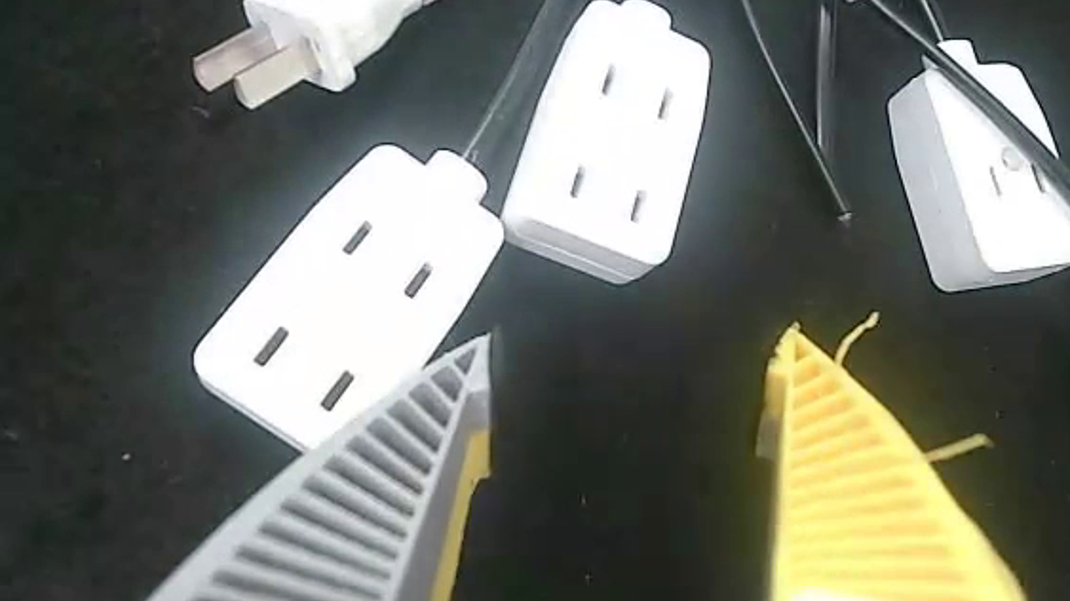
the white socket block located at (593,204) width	30 mm.
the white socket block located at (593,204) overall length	56 mm.
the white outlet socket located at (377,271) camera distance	140 mm.
